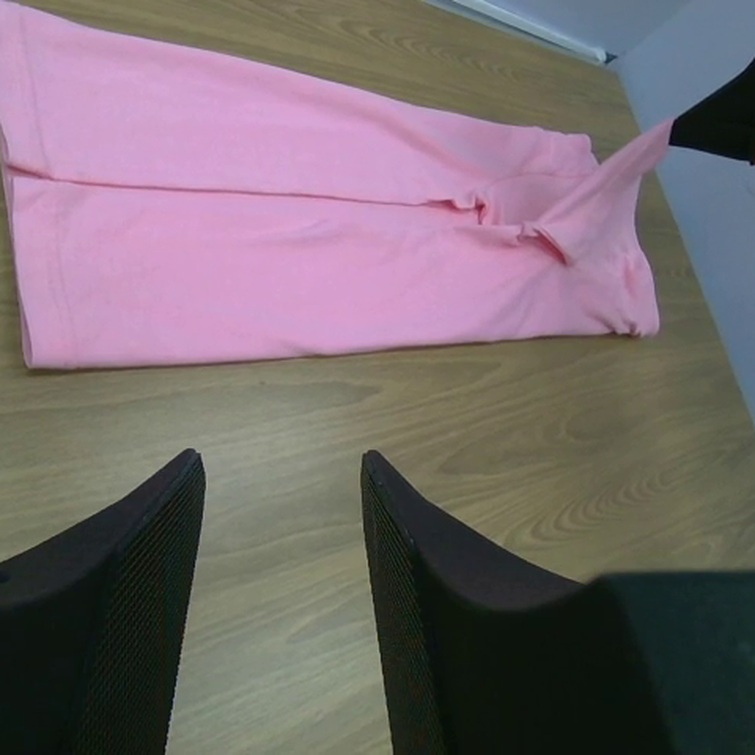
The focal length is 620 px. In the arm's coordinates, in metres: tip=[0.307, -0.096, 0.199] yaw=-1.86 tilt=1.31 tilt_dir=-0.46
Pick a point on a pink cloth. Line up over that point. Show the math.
Pink cloth: pixel (217, 208)
Spot straight below the gripper: (92, 543)
Error right in the image ≈ 0.053 m
Error up in the image ≈ 0.214 m
Image right, in the arm's axes = (cos(yaw), sin(yaw)) = (cos(-1.86), sin(-1.86)) = (-0.285, -0.958)
Image up, in the arm's axes = (-sin(yaw), cos(yaw)) = (0.958, -0.285)
Move = error right × image right + error up × image up = 0.053 × (-0.285, -0.958) + 0.214 × (0.958, -0.285) = (0.190, -0.112) m
Goal = tip + move = (0.307, -0.096) + (0.190, -0.112) = (0.497, -0.208) m
Distance to move = √(0.190² + (-0.112)²) = 0.221 m
Lined up before moving (within 0.02 m)? 0.221 ≥ 0.02, so no
